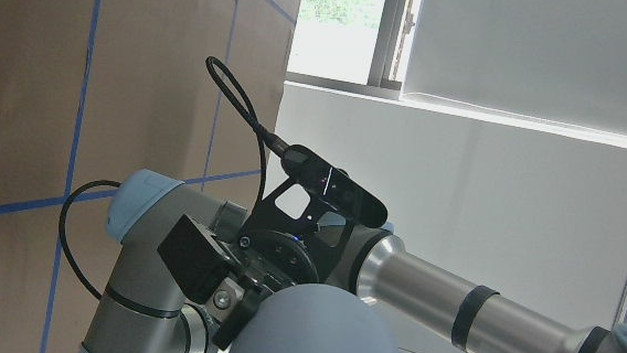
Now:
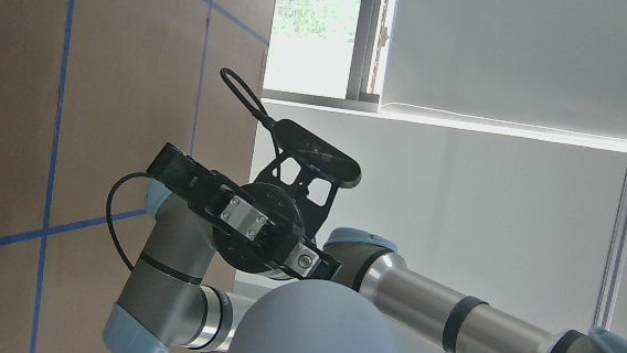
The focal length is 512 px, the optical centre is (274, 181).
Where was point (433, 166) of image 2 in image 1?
[453, 157]
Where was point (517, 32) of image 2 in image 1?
[548, 24]
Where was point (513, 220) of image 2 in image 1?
[532, 216]
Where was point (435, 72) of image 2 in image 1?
[461, 62]
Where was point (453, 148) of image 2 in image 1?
[474, 140]
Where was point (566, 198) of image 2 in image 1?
[588, 197]
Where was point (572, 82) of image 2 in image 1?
[602, 78]
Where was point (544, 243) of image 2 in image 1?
[562, 241]
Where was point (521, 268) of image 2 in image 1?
[537, 266]
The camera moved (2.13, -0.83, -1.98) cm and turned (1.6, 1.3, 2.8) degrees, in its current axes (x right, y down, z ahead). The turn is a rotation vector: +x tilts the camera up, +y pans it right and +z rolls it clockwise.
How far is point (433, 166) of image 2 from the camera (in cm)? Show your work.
Match in image 1: (453, 157)
Lens distortion: small
Without the rotation = (453, 157) rotated by (-1.6, -1.3, -2.8) degrees = (439, 163)
Shift in x = 439 - 433 = 6 px, too small to triangulate
Depth by eye: about 235.1 cm
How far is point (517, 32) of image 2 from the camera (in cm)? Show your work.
Match in image 1: (548, 24)
Lens distortion: small
Without the rotation = (548, 24) rotated by (-1.6, -1.3, -2.8) degrees = (524, 29)
Shift in x = 524 - 517 = 7 px, too small to triangulate
Depth by eye: about 218.5 cm
